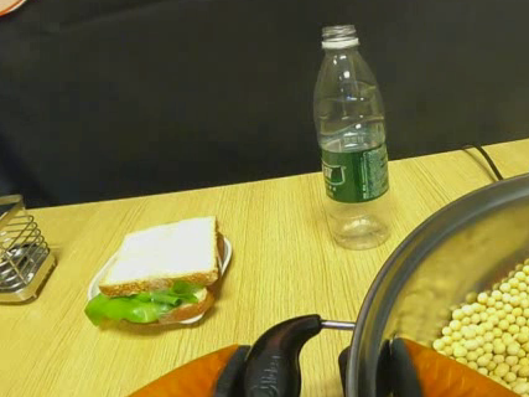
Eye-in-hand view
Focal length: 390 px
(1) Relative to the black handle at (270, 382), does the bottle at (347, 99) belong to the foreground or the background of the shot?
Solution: the background
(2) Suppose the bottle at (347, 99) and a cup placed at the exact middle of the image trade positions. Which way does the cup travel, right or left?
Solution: right
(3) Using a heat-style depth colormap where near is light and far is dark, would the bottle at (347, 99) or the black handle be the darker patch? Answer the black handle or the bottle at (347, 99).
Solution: the bottle
